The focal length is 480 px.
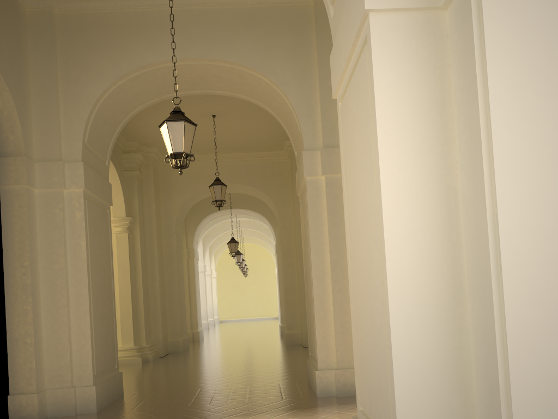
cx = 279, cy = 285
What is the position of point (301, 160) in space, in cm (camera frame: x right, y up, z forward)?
(37, 213, 810)

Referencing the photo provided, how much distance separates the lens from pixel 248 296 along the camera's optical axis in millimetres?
42806

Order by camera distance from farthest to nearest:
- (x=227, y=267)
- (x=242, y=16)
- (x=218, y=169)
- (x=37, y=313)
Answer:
(x=227, y=267)
(x=218, y=169)
(x=242, y=16)
(x=37, y=313)

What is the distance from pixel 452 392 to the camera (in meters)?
3.27

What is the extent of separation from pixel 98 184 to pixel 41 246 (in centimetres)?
152

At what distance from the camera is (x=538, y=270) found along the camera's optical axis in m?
2.91

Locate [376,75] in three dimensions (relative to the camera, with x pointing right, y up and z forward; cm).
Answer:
(68, 146, 331)

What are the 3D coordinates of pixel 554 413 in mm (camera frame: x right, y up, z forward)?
(1669, -772, 2891)

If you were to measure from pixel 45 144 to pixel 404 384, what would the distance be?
22.7 feet

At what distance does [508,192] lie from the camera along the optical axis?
2.92 meters

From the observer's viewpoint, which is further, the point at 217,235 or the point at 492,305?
the point at 217,235

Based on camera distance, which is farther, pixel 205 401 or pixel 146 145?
pixel 146 145

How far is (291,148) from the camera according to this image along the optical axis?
15.3 metres

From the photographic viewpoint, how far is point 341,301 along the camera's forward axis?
7.68 m

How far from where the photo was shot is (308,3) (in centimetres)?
789

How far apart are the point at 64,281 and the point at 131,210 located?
728 centimetres

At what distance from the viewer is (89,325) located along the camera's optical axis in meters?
7.61

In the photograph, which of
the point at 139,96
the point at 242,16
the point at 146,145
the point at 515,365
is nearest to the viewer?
the point at 515,365

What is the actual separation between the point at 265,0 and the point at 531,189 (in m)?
6.62

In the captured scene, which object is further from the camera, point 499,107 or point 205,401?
point 205,401

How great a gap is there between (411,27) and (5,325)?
6734 mm

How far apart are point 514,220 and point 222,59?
251 inches

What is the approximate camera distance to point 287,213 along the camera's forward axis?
16.3 meters
